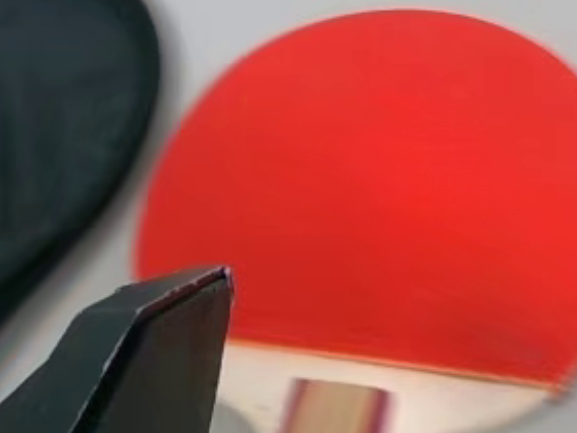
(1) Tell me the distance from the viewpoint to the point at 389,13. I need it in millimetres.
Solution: 278 millimetres
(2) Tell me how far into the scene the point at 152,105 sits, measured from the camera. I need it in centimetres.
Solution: 27.5 centimetres
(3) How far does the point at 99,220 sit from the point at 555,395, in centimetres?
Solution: 14.4 centimetres
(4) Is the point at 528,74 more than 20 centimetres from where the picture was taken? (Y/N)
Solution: Y
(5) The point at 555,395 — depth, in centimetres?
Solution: 20.8 centimetres
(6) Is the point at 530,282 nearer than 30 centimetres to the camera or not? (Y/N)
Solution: Y
